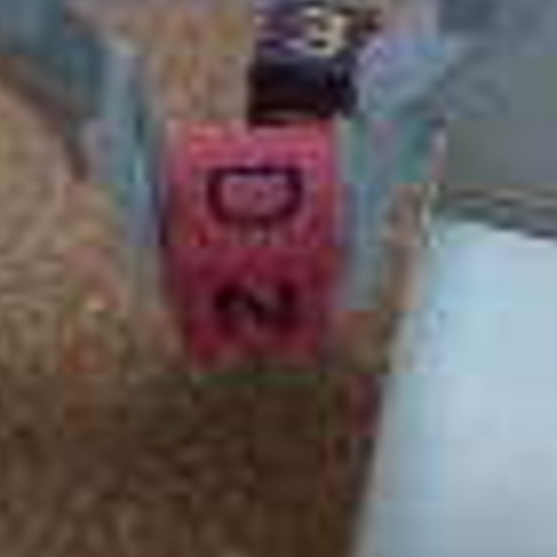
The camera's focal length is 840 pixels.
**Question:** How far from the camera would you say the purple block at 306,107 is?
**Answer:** Approx. 0.249 meters

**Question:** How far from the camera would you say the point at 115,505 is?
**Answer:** Approx. 0.188 meters

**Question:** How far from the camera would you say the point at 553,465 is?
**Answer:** Approx. 0.324 meters

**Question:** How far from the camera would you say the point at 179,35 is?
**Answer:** Approx. 0.309 meters

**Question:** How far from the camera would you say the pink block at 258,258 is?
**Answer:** Approx. 0.168 meters

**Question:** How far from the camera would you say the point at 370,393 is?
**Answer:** Approx. 0.210 meters

